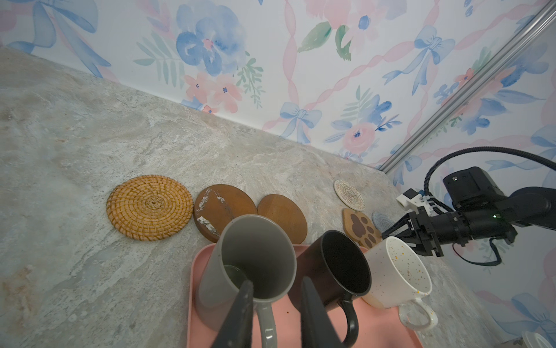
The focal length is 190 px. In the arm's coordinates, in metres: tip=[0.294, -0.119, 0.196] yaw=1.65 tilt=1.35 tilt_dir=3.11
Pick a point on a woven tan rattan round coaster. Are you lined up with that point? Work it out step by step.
Woven tan rattan round coaster: at (149, 204)
Going straight down, the gripper lands: below the image
Gap right in the image: about -0.110 m
Gap up in the image: about 0.153 m
Image right, in the arm's axes = (cos(yaw), sin(yaw)) = (cos(1.65), sin(1.65)) = (-0.079, 0.997)
Image up, in the arm's axes = (-sin(yaw), cos(yaw)) = (-0.997, -0.079)
Move = gap right * image right + gap up * image up = -0.110 * (-0.079, 0.997) + 0.153 * (-0.997, -0.079) = (-0.144, -0.122) m
New position = tip + move = (0.294, -0.119) + (-0.144, -0.122) = (0.150, -0.241) m
Distance to move = sqrt((-0.144)^2 + (-0.122)^2) = 0.189 m
Lined up (within 0.02 m)? 0.189 >= 0.02, so no
